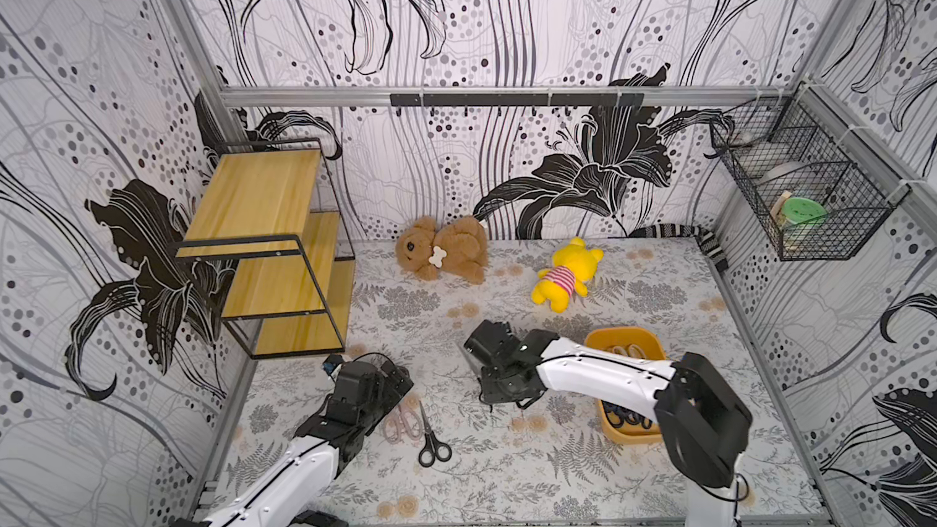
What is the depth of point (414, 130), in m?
1.021
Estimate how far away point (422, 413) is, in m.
0.931
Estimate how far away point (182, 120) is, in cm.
84.7
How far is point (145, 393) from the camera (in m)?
0.769
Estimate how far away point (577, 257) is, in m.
1.104
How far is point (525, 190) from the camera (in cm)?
115.8
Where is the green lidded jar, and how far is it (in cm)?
(798, 209), 81.2 cm
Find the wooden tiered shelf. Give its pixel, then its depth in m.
(275, 211), 0.808 m
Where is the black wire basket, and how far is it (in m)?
(819, 193), 0.828 m
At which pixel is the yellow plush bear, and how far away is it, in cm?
(574, 266), 109.3 cm
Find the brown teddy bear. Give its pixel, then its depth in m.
(459, 251), 1.080 m
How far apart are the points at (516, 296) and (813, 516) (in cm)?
70.7
